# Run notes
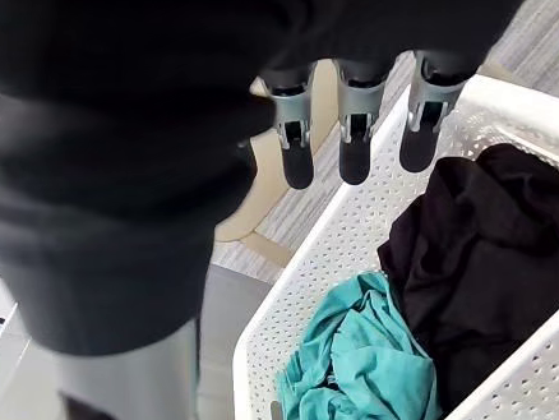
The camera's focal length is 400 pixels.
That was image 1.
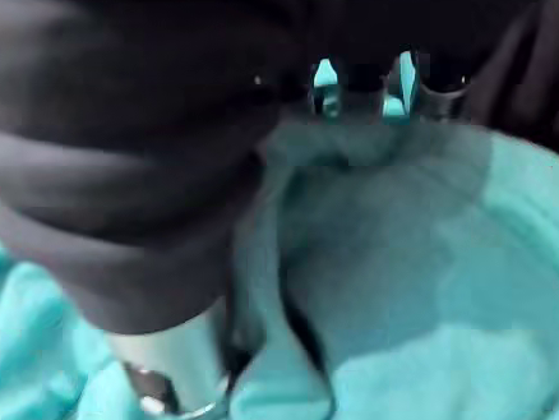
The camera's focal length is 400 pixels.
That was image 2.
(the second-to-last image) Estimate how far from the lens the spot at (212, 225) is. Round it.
7 centimeters

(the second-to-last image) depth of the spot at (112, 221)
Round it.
6 centimeters

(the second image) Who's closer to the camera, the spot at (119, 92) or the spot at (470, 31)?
the spot at (119, 92)

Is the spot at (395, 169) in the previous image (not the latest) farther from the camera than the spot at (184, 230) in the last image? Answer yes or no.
yes

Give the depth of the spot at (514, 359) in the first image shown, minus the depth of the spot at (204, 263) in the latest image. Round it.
15 centimeters

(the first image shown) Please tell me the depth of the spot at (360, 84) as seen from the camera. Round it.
15 centimeters

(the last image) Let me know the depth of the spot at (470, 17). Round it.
8 centimeters

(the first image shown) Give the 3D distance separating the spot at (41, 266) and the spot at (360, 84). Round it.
12 centimeters

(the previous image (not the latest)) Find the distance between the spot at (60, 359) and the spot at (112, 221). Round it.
3 centimeters

